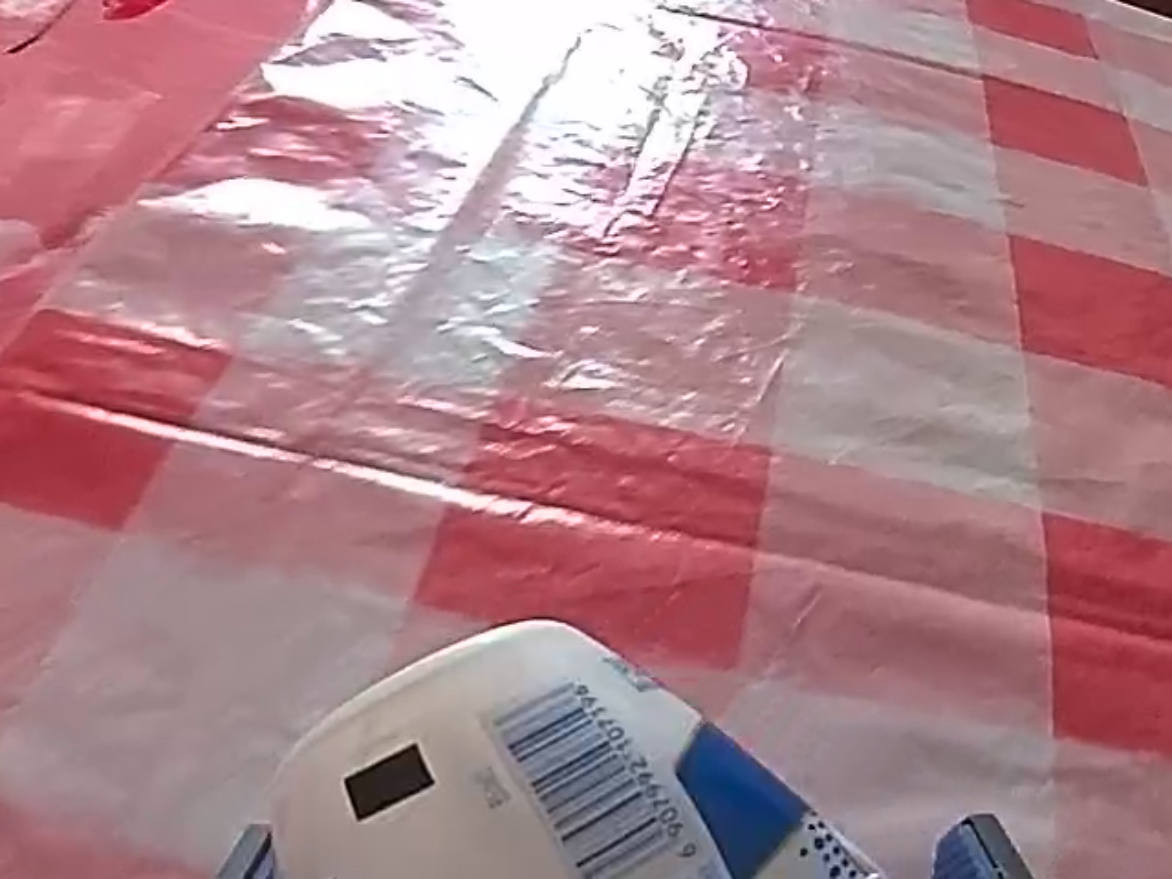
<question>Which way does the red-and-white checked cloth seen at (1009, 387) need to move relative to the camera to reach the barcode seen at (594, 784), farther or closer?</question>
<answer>closer</answer>
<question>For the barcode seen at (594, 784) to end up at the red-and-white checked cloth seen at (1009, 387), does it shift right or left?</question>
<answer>right</answer>
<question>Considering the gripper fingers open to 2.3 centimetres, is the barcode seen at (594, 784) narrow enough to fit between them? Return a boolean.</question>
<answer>true</answer>
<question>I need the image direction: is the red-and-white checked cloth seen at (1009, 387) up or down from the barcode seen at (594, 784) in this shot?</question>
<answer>up</answer>
